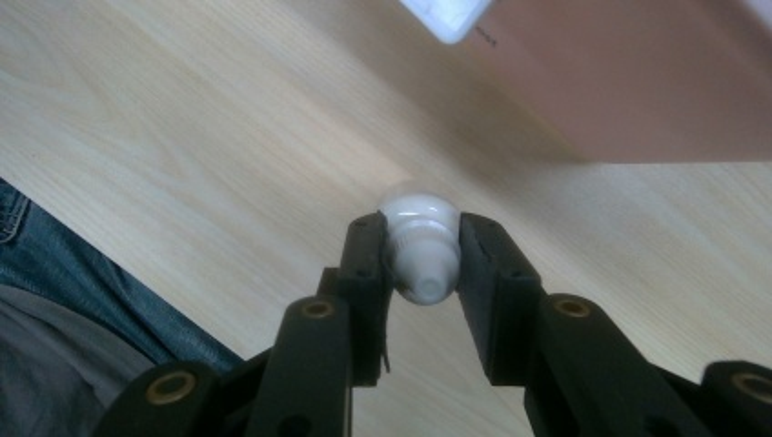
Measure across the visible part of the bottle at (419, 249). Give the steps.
Physical span ≈ 1.8 cm
Opposite edges: (390, 249), (459, 249)
Apparent span = 459 − 390 = 69 px
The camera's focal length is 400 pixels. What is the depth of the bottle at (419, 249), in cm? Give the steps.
Depth = focal length × physical span ÷ apparent span = 400 × 1.8 ÷ 69 = 10.4 cm
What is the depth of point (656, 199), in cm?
18.9
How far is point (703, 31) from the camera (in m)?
0.074
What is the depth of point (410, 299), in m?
0.096
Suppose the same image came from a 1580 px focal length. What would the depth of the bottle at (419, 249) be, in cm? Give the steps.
Depth = focal length × physical span ÷ apparent span = 1580 × 1.8 ÷ 69 = 41.2 cm
